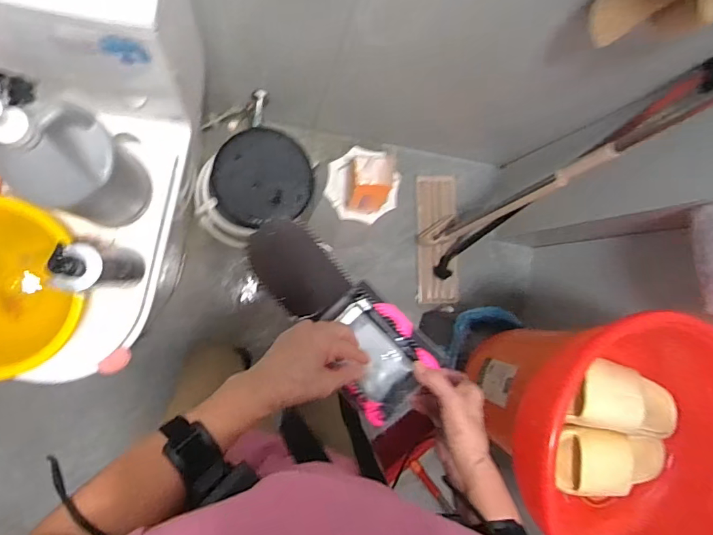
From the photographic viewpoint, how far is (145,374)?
1.143 m

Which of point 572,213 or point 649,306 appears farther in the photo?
point 572,213

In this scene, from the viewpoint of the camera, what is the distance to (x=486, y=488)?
469 millimetres

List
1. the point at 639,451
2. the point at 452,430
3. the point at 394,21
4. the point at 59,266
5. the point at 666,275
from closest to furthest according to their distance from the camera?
the point at 452,430 < the point at 59,266 < the point at 639,451 < the point at 666,275 < the point at 394,21

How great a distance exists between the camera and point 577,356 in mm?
643

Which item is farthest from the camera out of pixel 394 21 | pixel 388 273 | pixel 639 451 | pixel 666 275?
pixel 388 273

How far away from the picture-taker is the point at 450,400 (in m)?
0.493

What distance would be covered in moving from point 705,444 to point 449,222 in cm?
78.4

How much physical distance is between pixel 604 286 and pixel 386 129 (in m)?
0.711

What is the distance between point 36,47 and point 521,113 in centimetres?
99.1

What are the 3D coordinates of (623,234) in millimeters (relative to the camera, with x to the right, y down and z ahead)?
(571, -72, 1037)

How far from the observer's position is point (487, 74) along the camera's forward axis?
1096 millimetres

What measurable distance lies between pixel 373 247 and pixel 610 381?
2.521 feet

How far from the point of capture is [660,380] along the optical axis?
0.792 metres

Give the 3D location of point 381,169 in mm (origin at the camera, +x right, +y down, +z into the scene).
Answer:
(52, -215, 1001)

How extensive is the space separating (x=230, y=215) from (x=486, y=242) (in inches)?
29.27

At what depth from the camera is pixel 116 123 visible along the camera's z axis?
0.803m

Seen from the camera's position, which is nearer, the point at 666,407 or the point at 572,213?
the point at 666,407

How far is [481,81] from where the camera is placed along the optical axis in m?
1.127

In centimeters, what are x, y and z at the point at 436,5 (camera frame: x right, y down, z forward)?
(17.8, -59.6, 105.0)

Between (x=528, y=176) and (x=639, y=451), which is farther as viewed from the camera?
(x=528, y=176)

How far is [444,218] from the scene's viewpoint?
1383mm

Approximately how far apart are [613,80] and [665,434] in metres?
0.626
